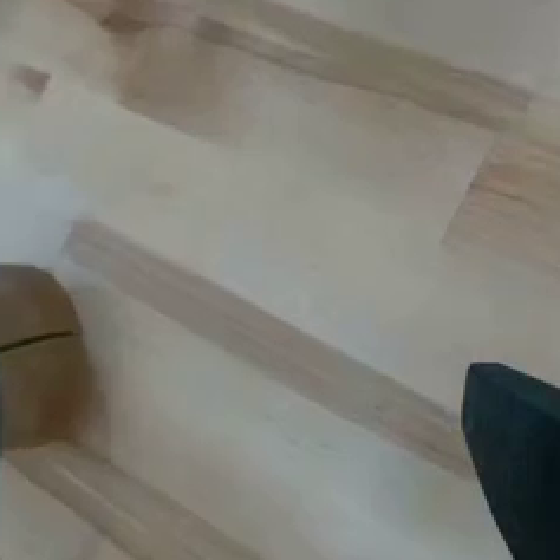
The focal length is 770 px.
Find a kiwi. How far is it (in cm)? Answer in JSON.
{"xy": [17, 334], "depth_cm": 25.6}
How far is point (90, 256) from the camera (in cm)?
29.6
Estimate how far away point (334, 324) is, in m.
0.252
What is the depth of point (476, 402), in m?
0.105
